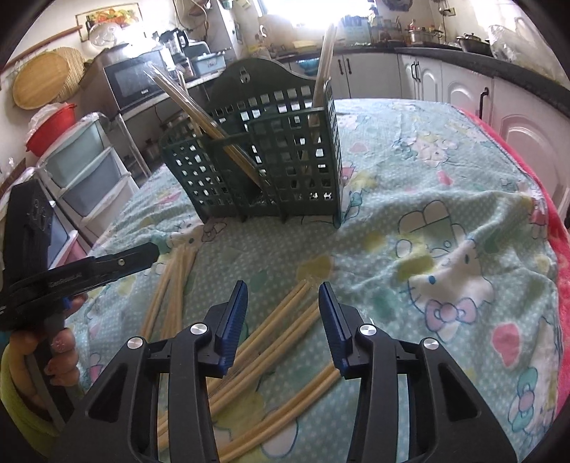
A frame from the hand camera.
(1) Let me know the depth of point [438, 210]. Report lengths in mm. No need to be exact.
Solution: 168mm.
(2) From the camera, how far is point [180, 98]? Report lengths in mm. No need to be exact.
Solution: 155mm.
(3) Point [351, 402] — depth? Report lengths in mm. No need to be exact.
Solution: 95mm.
